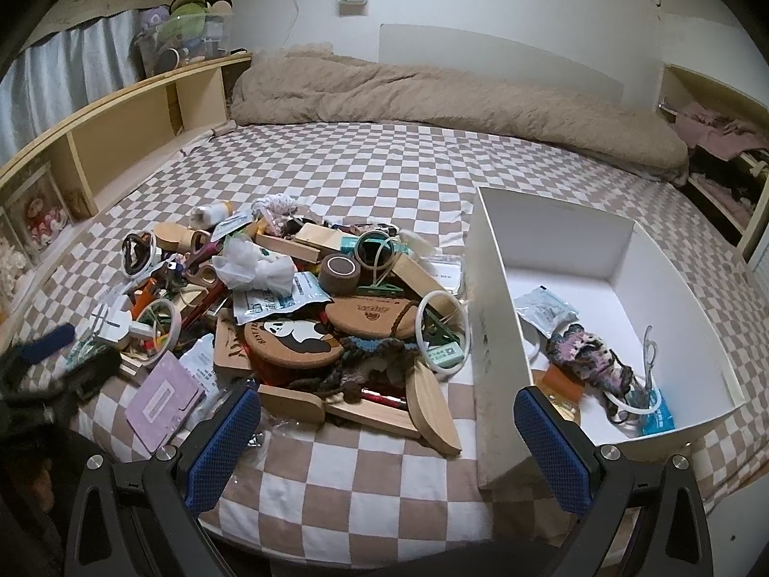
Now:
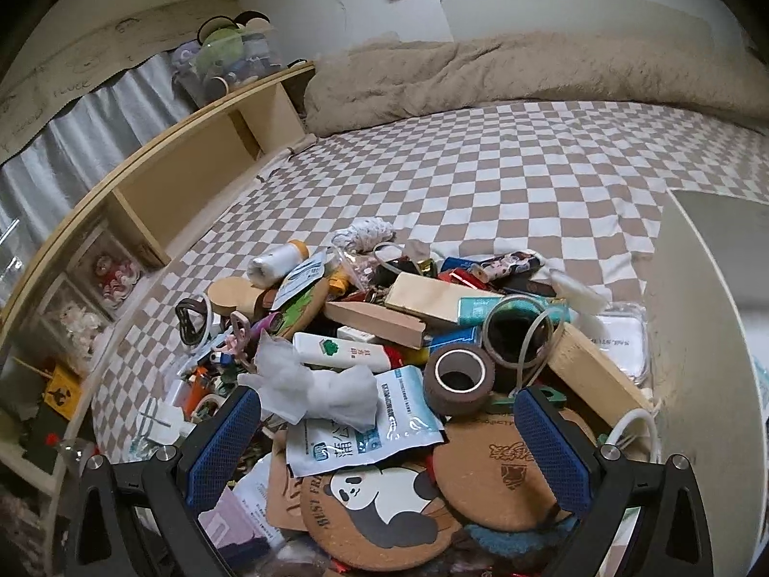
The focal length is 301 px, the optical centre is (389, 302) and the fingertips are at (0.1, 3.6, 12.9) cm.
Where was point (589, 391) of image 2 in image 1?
[413, 282]
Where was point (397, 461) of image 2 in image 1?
[303, 317]
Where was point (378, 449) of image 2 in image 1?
[293, 306]
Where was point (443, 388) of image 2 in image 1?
[332, 272]
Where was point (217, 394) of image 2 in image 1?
[163, 299]
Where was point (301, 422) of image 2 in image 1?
[244, 292]
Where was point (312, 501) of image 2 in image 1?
[253, 333]
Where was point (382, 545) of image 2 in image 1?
[299, 351]
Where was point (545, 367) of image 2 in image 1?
[390, 271]
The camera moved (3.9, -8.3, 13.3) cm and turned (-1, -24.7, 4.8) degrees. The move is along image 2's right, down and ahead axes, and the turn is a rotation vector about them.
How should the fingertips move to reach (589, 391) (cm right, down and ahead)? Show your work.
In image 1: (413, 282)
Lens distortion: too large to triangulate
Estimated depth ~ 13.9 cm
Right of the camera ~ 11.5 cm
Down from the camera ~ 5.1 cm
Offset = (right, down, depth) - fingertips = (11.5, 5.1, 13.9) - (0.1, 3.6, 12.9) = (11.4, 1.5, 1.0) cm
Is that point where the fingertips would close? no
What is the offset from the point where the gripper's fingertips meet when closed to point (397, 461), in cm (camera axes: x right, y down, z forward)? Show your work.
In image 1: (303, 317)
Lens distortion: too large to triangulate
Estimated depth ~ 16.1 cm
Right of the camera ~ 0.5 cm
Down from the camera ~ 9.5 cm
Offset = (right, down, depth) - fingertips = (0.5, 9.5, 16.1) - (0.1, 3.6, 12.9) = (0.4, 5.9, 3.2) cm
Is that point where the fingertips would close? no
